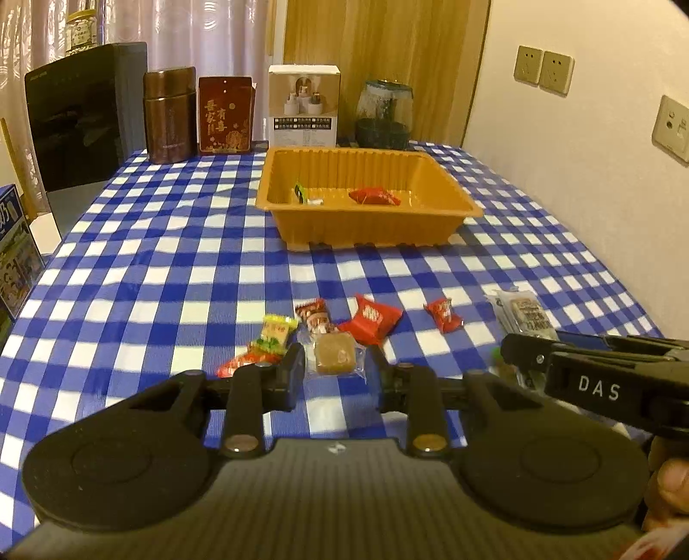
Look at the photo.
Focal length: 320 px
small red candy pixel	(444, 314)
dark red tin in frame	yes
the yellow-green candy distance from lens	264 millimeters
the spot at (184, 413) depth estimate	67 millimeters
